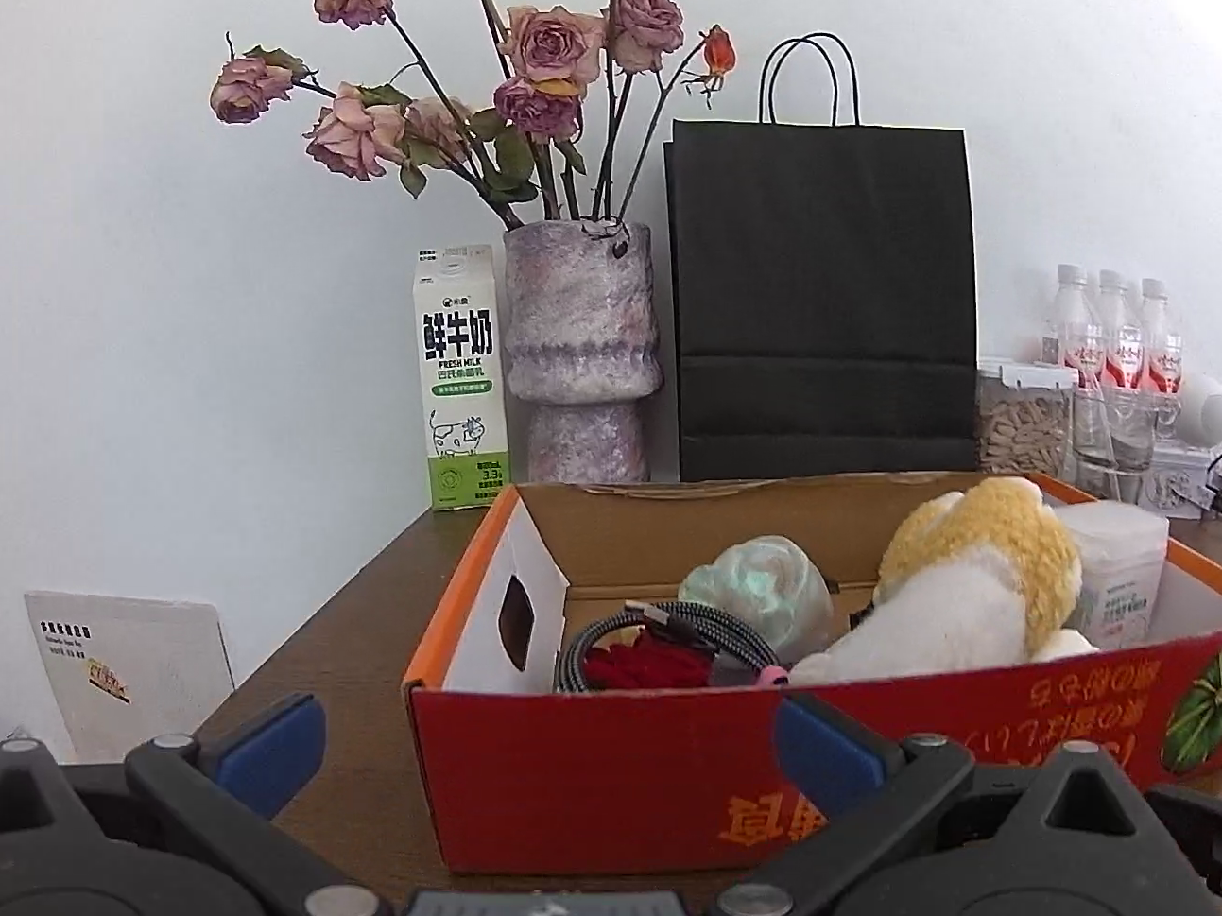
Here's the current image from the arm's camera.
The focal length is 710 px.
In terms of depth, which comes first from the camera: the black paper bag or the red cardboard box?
the red cardboard box
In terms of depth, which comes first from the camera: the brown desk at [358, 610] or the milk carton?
the brown desk
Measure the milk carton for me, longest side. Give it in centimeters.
23.3 cm
